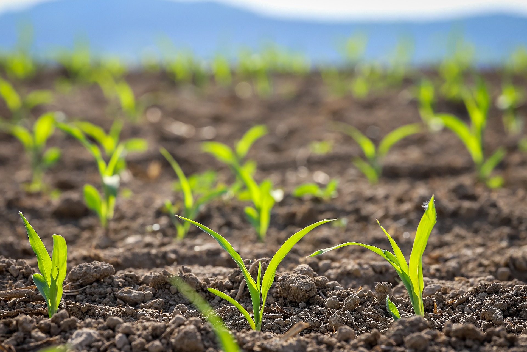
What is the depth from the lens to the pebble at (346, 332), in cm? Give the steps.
Edge pixels: (334, 336), (355, 336)
Actual size across the line of sight ≈ 5.4 cm
Apparent size = 355 − 334 = 21 px
Focal length ≈ 420 px
Depth = focal length × actual size ÷ apparent size = 420 × 5.4 ÷ 21 = 108.0 cm
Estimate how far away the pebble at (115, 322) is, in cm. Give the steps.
Edge pixels: (105, 322), (124, 322)
Actual size across the line of sight ≈ 4.8 cm
Apparent size = 124 − 105 = 19 px
Depth = focal length × actual size ÷ apparent size = 420 × 4.8 ÷ 19 = 106.1 cm
